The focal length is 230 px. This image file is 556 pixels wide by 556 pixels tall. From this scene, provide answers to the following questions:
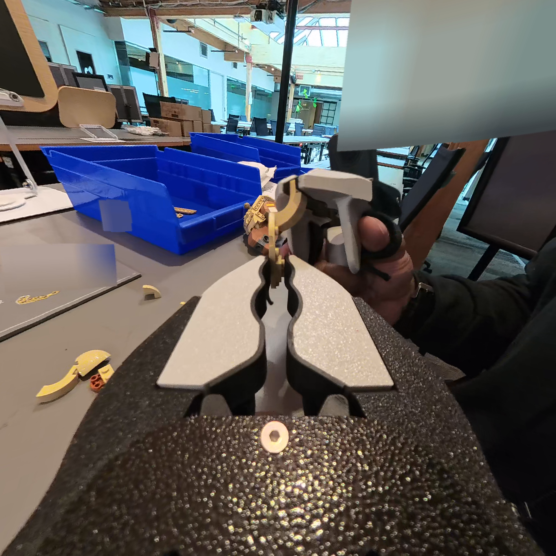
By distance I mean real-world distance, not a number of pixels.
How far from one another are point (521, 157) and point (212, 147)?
2.669ft

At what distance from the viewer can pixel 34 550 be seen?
3.8 centimetres

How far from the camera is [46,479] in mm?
130

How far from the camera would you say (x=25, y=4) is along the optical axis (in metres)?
4.657

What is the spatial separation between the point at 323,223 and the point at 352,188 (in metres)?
0.068

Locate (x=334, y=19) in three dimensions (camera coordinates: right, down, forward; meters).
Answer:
(1.143, -5.279, 4.760)

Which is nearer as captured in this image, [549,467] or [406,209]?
[549,467]

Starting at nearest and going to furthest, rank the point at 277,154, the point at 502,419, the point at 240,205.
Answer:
1. the point at 502,419
2. the point at 240,205
3. the point at 277,154

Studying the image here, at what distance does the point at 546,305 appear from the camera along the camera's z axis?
0.185m

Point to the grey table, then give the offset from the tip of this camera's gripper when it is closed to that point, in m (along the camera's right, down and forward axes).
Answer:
(186, 279), offset (-0.115, 0.013, 0.153)

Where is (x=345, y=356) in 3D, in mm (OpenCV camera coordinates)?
(20, 24, 71)

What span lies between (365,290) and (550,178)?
0.699m

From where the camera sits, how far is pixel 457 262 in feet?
7.833

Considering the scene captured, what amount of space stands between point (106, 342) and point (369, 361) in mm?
228

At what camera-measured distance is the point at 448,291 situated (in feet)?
0.727

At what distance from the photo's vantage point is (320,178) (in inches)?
4.70

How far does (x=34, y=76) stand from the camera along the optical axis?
16.38 inches

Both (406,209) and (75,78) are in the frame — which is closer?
(406,209)
